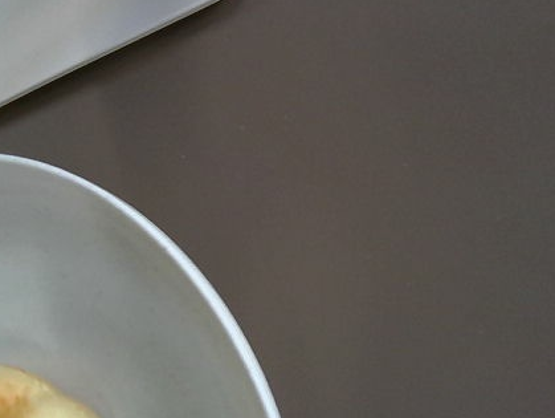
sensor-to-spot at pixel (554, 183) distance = 301 mm
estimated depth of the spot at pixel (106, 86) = 389 mm
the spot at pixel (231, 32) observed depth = 359 mm
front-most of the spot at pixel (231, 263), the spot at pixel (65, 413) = the spot at pixel (65, 413)
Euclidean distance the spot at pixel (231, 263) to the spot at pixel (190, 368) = 196 mm
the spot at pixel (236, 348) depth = 155 mm
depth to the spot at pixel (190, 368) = 164 mm
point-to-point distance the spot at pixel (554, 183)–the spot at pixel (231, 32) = 193 mm
